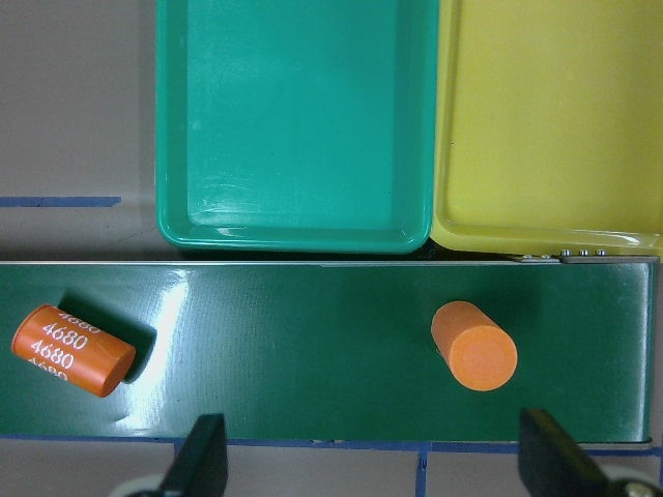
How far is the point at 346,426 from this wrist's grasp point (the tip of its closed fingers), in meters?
0.259

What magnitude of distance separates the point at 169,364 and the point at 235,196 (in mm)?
164

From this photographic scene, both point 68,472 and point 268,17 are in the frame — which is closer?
point 268,17

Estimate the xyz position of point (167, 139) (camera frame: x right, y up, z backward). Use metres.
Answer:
(-0.152, 0.100, -0.442)

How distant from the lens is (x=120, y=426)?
0.413 metres

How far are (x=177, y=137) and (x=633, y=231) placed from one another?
0.435m

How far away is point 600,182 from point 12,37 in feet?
1.888

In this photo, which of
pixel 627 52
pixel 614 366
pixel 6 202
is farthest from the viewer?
pixel 6 202

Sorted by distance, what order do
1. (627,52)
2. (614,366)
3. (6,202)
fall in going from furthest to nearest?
(6,202) → (627,52) → (614,366)

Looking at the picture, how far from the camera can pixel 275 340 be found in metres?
0.402

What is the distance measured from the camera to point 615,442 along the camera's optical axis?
0.392 m

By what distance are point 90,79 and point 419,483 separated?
1.657ft

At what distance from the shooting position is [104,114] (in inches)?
18.20

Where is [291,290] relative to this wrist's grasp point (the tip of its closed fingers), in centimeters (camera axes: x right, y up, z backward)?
(-4.7, 2.3, -23.8)

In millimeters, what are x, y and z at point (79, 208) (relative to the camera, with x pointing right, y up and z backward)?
(-249, 39, -470)

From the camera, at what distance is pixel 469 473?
18.51 inches

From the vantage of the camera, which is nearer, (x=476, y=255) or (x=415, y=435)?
(x=415, y=435)

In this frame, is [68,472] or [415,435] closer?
[415,435]

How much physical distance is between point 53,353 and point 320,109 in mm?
307

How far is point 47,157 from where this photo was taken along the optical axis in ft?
1.535

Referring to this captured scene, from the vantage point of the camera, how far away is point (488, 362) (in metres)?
0.324

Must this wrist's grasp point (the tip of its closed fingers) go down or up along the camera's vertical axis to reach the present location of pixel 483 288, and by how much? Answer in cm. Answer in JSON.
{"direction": "up", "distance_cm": 2.5}

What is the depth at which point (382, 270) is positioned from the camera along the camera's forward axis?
1.291 ft

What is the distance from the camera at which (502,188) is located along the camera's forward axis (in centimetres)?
45.1

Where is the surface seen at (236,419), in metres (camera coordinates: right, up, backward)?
(-0.082, -0.145, -0.407)

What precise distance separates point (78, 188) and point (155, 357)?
0.623ft

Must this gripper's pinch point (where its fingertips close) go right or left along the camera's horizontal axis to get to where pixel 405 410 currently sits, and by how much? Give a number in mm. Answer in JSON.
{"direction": "right", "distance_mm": 48}
